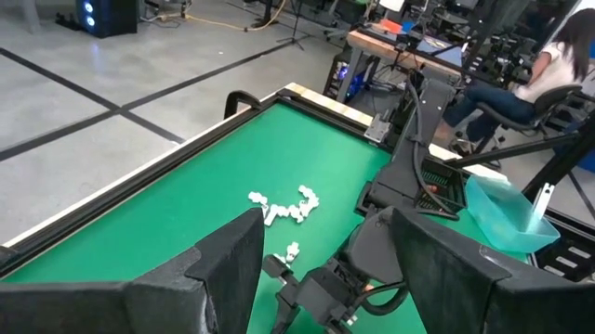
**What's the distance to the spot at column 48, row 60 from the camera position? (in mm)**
Estimated at 2341 mm.

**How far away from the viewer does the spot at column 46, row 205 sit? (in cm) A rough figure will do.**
About 137 cm from the camera.

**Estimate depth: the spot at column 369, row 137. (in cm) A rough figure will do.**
The spot at column 369, row 137 sits about 84 cm away.

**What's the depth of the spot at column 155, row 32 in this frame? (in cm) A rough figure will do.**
The camera is 334 cm from the spot at column 155, row 32.

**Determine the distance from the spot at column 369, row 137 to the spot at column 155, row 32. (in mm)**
They're about 3421 mm apart.

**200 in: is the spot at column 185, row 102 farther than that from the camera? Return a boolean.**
False

